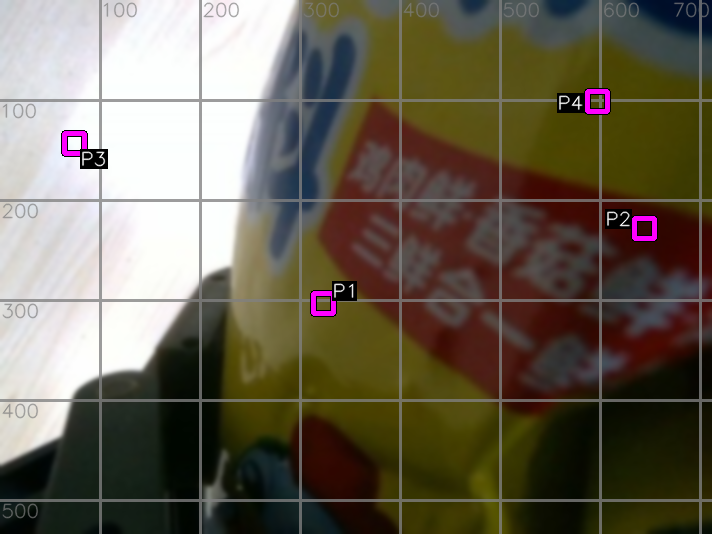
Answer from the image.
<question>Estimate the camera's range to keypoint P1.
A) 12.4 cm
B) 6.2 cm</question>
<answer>B</answer>
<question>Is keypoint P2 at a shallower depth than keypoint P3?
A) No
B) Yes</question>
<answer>B</answer>
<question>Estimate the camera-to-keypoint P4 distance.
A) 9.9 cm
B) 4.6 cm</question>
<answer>B</answer>
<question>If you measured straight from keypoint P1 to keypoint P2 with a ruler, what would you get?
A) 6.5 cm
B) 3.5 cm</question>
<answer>B</answer>
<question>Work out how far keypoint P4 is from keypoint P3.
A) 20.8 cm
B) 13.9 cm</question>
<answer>A</answer>
